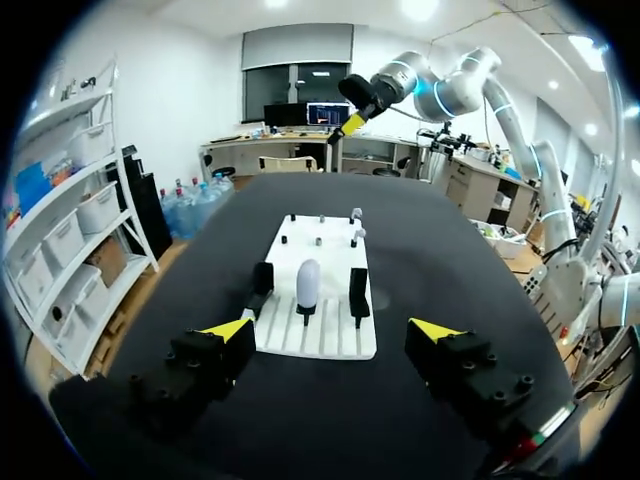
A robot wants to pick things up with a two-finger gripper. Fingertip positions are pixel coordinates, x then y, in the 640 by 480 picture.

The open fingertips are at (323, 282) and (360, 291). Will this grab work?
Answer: No

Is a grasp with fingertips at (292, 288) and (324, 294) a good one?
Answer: Yes

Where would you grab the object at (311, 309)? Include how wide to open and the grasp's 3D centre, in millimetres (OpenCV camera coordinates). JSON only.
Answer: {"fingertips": [[288, 289], [328, 294]], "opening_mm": 45, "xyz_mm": [-24, 54, 232]}

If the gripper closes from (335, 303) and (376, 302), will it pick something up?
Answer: Yes

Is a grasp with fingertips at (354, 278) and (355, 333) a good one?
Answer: Yes

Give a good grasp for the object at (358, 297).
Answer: [[339, 302], [373, 303]]

